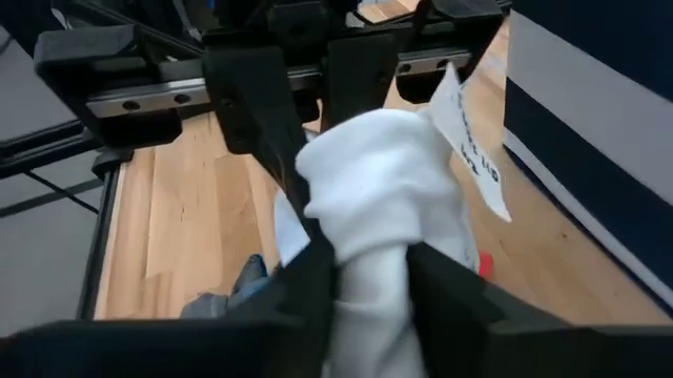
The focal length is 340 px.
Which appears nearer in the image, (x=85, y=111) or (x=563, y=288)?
(x=85, y=111)

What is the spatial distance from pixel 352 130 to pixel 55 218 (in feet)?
6.281

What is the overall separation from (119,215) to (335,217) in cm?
44.1

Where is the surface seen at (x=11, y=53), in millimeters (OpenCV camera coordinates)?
(-2733, -1163, 2827)

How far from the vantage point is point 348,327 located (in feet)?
0.279

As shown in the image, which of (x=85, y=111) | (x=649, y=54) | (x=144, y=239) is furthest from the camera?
(x=144, y=239)

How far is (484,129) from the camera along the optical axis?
0.421 metres

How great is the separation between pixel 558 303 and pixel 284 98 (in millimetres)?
289

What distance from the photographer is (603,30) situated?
21.5 cm

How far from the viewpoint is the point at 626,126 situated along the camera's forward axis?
229 millimetres

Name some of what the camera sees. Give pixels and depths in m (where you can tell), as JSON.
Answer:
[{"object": "paper tag", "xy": [468, 137]}, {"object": "bunched garment", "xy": [368, 247], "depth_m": 0.090}]

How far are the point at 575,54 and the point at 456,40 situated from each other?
14.1cm

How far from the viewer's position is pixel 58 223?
4.927 ft

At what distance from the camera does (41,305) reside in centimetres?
124.6

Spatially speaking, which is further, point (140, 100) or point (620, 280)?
point (620, 280)

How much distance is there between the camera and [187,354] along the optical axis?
0.035m

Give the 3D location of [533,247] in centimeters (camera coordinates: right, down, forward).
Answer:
(18.3, 5.2, 31.9)

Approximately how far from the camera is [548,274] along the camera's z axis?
0.987ft
